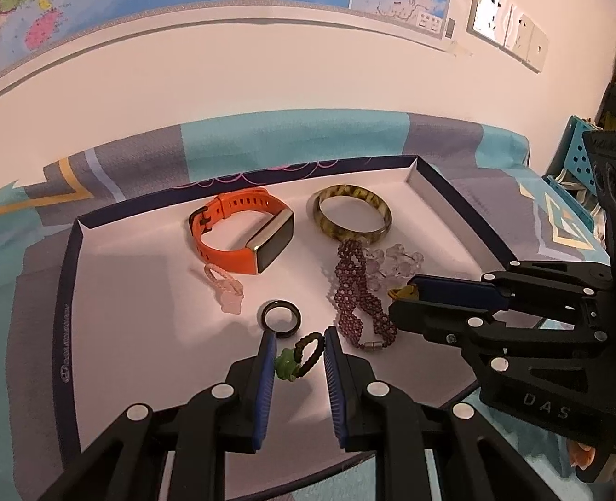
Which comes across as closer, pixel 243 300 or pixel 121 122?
pixel 243 300

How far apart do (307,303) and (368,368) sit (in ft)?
0.25

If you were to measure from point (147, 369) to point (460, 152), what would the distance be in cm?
45.1

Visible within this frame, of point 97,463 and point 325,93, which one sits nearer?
point 97,463

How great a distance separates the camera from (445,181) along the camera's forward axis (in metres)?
0.23

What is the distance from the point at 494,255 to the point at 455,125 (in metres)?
0.24

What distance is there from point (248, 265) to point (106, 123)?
0.19 metres

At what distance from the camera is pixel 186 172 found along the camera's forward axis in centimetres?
23.5

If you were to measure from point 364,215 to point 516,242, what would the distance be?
170 mm

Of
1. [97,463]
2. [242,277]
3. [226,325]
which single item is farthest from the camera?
[242,277]

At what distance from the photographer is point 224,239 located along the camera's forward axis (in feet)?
0.61

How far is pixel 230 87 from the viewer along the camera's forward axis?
0.22m

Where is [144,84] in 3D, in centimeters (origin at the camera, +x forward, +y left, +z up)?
(18.1, 13.7, 14.4)

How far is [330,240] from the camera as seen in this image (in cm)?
19.8

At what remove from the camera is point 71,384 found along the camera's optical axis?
0.300 feet

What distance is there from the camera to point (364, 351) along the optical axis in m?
0.15

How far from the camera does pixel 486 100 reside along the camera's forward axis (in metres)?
0.34

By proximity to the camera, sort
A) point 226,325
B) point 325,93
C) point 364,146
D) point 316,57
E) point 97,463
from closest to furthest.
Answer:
1. point 97,463
2. point 226,325
3. point 316,57
4. point 325,93
5. point 364,146

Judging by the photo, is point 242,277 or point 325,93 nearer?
point 242,277

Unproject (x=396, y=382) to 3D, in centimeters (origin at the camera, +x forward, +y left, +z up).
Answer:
(13.7, -4.9, -7.1)

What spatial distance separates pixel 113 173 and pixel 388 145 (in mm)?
292

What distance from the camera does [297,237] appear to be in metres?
0.20

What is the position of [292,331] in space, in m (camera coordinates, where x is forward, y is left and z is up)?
(0.148, 0.008, -0.043)
